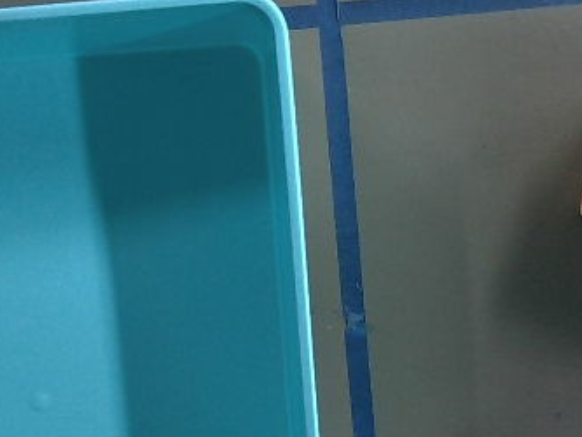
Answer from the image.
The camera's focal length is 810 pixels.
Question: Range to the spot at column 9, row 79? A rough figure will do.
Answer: 34 centimeters.

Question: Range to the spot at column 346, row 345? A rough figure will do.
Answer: 37 centimeters.

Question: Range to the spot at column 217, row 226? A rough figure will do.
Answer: 35 centimeters.

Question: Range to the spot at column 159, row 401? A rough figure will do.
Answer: 37 centimeters.

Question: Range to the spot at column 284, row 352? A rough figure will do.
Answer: 36 centimeters.

